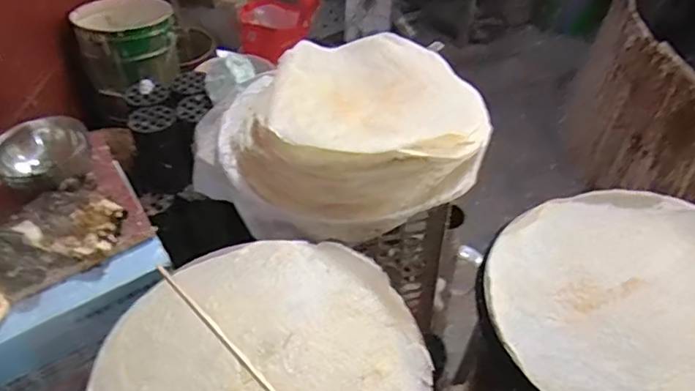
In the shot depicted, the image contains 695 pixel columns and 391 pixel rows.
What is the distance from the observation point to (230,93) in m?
1.177

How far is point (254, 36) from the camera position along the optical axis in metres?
2.308

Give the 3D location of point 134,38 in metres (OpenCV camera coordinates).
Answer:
(-0.667, -0.492, 1.762)

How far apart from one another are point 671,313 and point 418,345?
326mm

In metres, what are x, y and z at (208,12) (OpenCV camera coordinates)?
(-0.648, -0.853, 2.624)

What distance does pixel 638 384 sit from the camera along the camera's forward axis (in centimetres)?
64.4

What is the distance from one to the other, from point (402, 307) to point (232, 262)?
0.237 meters

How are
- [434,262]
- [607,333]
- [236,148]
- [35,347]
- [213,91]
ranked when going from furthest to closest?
1. [213,91]
2. [434,262]
3. [236,148]
4. [35,347]
5. [607,333]

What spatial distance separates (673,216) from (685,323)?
186mm

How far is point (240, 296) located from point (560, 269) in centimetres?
43.0

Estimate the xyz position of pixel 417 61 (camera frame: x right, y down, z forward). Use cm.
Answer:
(13.4, -25.8, 107.9)

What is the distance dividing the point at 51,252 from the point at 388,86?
60.3 cm

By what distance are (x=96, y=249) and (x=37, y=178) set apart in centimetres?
17.4

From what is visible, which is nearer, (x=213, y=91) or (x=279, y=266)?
(x=279, y=266)

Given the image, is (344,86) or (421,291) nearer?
(344,86)

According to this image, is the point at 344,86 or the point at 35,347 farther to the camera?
the point at 344,86

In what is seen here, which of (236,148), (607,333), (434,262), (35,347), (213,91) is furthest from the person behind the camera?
(213,91)

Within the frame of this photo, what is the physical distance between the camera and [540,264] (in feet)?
2.523

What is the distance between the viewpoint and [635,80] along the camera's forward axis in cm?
180.8

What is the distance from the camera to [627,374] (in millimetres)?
652

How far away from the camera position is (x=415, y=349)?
0.664 meters

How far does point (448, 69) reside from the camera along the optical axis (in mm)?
1067

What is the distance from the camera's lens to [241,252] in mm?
776
